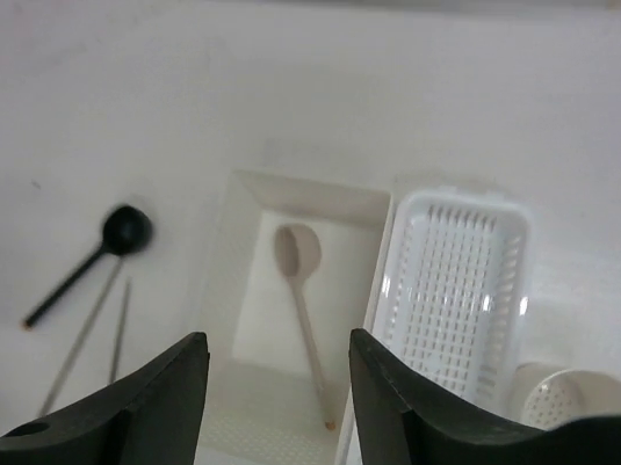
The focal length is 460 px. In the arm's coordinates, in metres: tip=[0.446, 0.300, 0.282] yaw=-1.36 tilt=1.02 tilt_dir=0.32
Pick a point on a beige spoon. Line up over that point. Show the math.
Beige spoon: pixel (296, 240)
Where the gripper would land: (343, 344)
Error right in the image ≈ -0.039 m
Error up in the image ≈ 0.093 m
Image right, in the arm's axes = (cos(yaw), sin(yaw)) = (cos(-1.36), sin(-1.36)) = (0.209, -0.978)
Image up, in the arm's axes = (-sin(yaw), cos(yaw)) = (0.978, 0.209)
Move = error right × image right + error up × image up = -0.039 × (0.209, -0.978) + 0.093 × (0.978, 0.209) = (0.083, 0.058) m
New position = tip + move = (0.446, 0.300) + (0.083, 0.058) = (0.529, 0.358) m
Distance to move = √(0.083² + 0.058²) = 0.101 m
Lined up before the move (within 0.02 m)? 0.101 ≥ 0.02, so no
